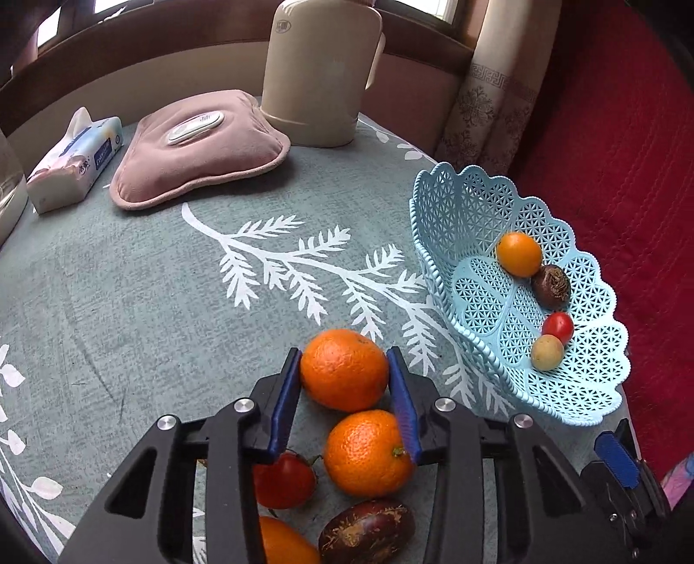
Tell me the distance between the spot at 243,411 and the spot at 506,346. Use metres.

0.170 metres

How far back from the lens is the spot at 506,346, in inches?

6.3 inches

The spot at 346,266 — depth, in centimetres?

17.5 centimetres

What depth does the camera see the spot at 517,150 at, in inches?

28.8 inches

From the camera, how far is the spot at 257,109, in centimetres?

25.6 centimetres

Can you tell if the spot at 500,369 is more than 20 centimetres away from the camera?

no

